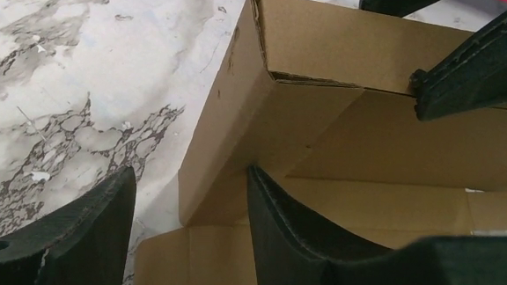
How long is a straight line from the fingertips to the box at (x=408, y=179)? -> About 0.135 metres straight-line.
